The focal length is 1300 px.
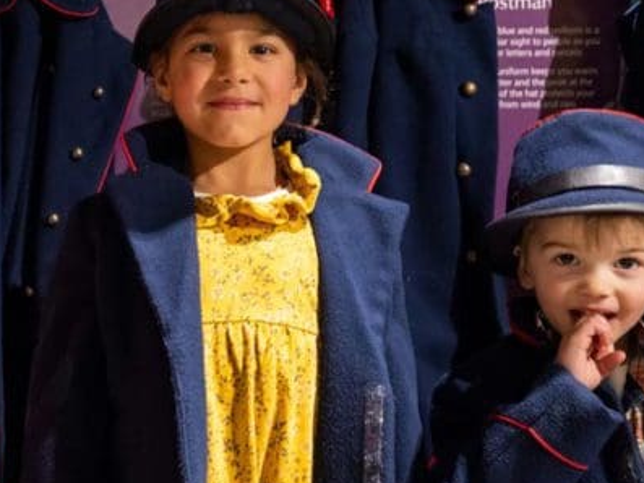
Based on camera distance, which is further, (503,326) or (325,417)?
(503,326)

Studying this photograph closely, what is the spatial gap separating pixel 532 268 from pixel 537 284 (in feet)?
0.08

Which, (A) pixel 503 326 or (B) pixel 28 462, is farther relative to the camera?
(A) pixel 503 326

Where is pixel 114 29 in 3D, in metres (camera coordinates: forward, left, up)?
(2.57, 0.42, 0.43)

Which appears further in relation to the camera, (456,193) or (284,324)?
(456,193)

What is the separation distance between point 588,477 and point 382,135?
79 centimetres

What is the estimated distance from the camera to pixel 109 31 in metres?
2.54

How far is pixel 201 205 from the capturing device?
6.28ft

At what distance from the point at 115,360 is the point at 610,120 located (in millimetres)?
819

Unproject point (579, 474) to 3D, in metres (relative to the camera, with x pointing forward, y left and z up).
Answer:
(1.88, -0.36, -0.32)

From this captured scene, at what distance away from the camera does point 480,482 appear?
188cm

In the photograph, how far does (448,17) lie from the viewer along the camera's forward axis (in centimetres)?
254

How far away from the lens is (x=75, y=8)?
97.3 inches

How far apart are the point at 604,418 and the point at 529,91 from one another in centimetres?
104

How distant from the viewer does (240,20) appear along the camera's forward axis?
1885 mm

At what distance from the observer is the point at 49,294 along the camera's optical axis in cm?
191

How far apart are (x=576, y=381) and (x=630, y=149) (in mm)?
358

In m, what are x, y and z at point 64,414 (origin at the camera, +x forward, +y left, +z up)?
(1.84, 0.37, -0.25)

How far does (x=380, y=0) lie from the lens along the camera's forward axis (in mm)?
2504

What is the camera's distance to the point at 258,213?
1.90m

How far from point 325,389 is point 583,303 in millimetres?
393
